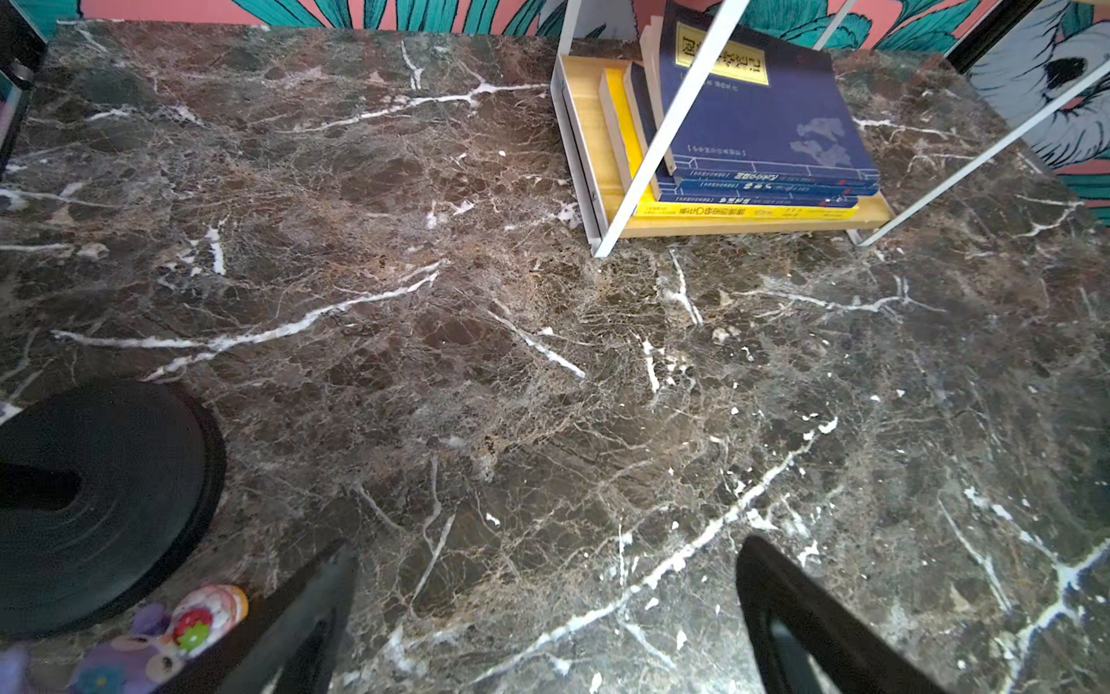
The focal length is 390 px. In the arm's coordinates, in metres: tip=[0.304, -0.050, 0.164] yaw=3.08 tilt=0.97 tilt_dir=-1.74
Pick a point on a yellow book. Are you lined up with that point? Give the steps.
Yellow book: pixel (610, 90)
Going straight down, the gripper lands at: (496, 560)
Error right in the picture ≈ 0.078 m
Error up in the picture ≈ 0.336 m
Picture right, in the arm's axes = (cos(yaw), sin(yaw)) = (cos(3.08), sin(3.08)) = (-0.998, 0.062)
Picture up, in the arm's axes = (-sin(yaw), cos(yaw)) = (-0.062, -0.998)
Move = error right × picture right + error up × picture up = 0.078 × (-0.998, 0.062) + 0.336 × (-0.062, -0.998) = (-0.099, -0.330) m
Target = tip + move = (0.304, -0.050) + (-0.099, -0.330) = (0.205, -0.380) m
Distance to move = √((-0.099)² + (-0.330)²) = 0.345 m
Lined up (within 0.02 m)? 0.345 ≥ 0.02, so no
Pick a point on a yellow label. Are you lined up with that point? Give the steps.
Yellow label: pixel (742, 63)
Going straight down, the gripper lands at: (496, 560)
Error right in the picture ≈ 0.181 m
Error up in the picture ≈ 0.341 m
Picture right, in the arm's axes = (cos(yaw), sin(yaw)) = (cos(3.08), sin(3.08)) = (-0.998, 0.062)
Picture up, in the arm's axes = (-sin(yaw), cos(yaw)) = (-0.062, -0.998)
Move = error right × picture right + error up × picture up = 0.181 × (-0.998, 0.062) + 0.341 × (-0.062, -0.998) = (-0.202, -0.329) m
Target = tip + move = (0.304, -0.050) + (-0.202, -0.329) = (0.102, -0.379) m
Distance to move = √((-0.202)² + (-0.329)²) = 0.386 m
Lined up (within 0.02 m)? 0.386 ≥ 0.02, so no
